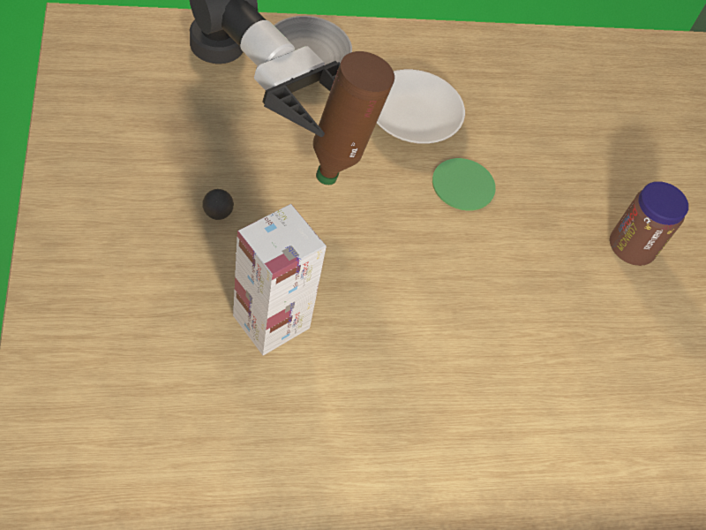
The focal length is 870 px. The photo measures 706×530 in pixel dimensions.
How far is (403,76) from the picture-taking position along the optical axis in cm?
139.2

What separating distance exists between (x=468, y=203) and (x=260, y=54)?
1.225 feet

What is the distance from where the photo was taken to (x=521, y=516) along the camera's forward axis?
1044mm

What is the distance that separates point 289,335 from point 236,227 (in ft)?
0.626

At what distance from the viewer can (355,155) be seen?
113.1 cm

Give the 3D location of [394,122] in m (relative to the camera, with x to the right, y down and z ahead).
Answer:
(0.065, -0.222, 1.359)

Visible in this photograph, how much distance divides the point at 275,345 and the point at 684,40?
975 mm

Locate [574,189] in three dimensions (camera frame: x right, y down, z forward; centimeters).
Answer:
(34.1, -11.6, 134.1)

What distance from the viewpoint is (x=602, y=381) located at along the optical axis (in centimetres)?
116.2

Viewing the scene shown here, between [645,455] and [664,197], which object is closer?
[645,455]

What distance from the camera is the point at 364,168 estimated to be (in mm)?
1305

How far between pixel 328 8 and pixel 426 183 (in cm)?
172.8

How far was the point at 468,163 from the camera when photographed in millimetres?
1333

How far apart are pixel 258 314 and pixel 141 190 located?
0.301 m

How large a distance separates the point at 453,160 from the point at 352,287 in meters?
0.284

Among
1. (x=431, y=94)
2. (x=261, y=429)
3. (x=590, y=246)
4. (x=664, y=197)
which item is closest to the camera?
(x=261, y=429)

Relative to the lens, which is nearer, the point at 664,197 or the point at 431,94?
the point at 664,197

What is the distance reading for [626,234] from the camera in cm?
123.9

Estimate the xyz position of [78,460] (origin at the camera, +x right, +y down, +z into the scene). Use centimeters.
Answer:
(-31.6, 22.5, 100.7)

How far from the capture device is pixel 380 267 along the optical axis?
1.212 m

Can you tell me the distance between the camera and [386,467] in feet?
3.458

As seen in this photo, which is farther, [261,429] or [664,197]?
[664,197]

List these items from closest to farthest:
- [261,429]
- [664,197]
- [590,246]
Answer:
[261,429] → [664,197] → [590,246]
